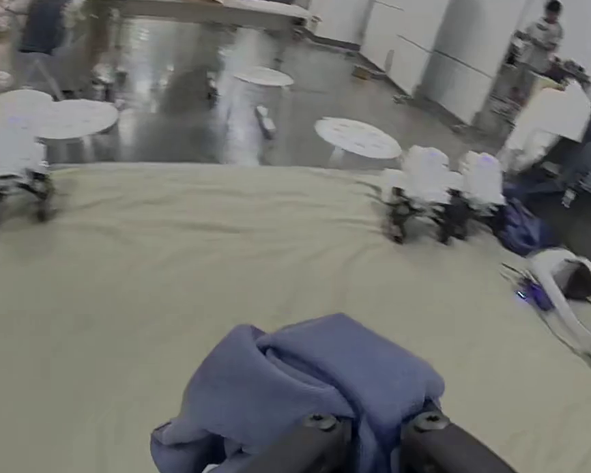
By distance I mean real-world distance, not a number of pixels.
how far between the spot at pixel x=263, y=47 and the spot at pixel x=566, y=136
about 15.3 ft
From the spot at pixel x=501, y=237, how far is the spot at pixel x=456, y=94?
about 9.7 ft
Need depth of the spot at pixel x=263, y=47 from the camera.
about 15.6 ft
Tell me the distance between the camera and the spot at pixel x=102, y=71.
about 7.0 ft
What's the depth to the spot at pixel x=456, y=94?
about 10.8 ft
